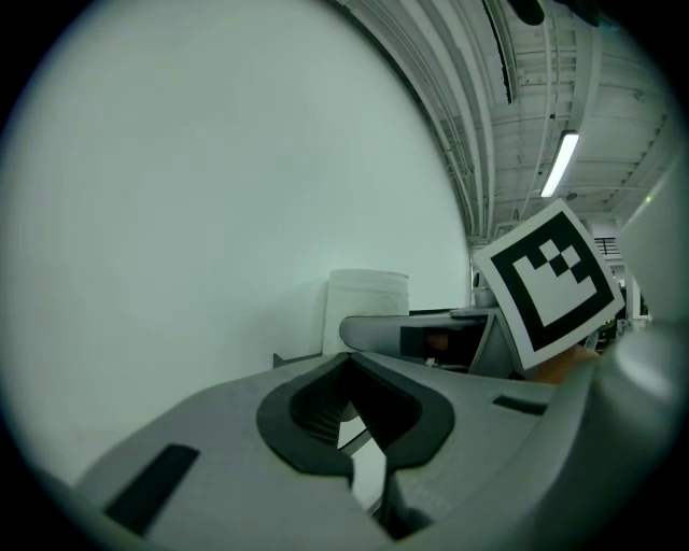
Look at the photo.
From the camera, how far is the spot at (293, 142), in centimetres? 15.8 cm.
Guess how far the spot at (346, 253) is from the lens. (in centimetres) 22.7 cm.
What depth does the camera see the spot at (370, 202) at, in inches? 10.9 in.
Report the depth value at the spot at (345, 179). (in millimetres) 227 mm.
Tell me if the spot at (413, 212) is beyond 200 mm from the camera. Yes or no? Yes.
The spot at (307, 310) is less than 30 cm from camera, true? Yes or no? Yes.
